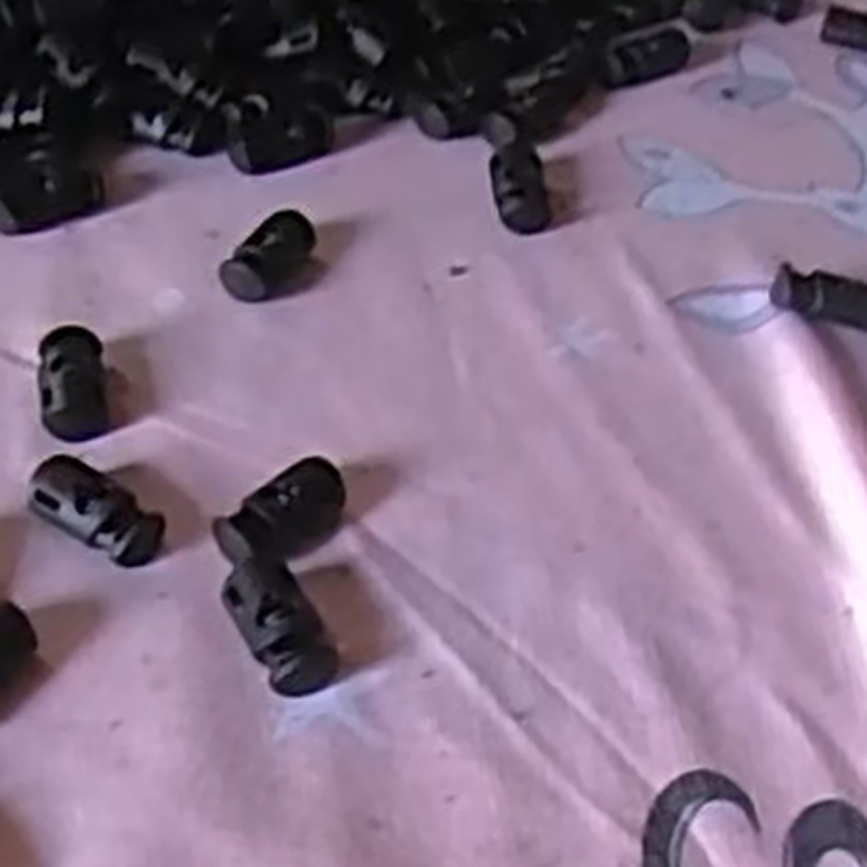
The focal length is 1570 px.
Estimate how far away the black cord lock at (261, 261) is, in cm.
37.0
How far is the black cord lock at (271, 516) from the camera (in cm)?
31.1
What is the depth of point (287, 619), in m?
0.288
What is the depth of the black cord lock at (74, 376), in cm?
33.4
